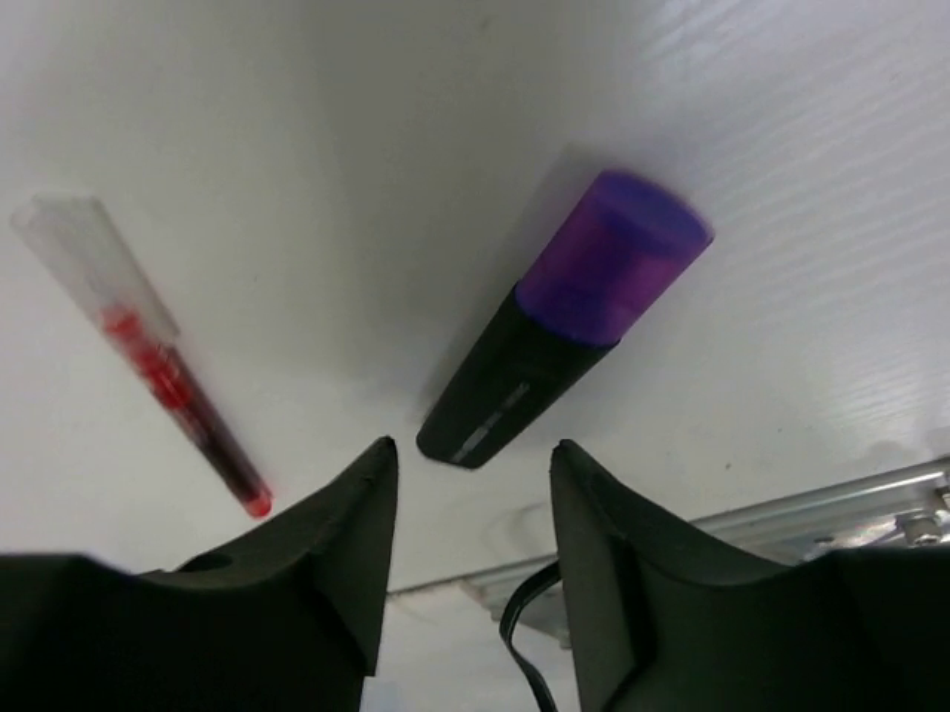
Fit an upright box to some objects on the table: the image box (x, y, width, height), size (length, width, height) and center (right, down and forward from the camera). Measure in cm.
- purple and black marker: [417, 171, 295, 298]; [10.2, 2.5, 1.6]; [1.2, 0.0, 14.2] cm

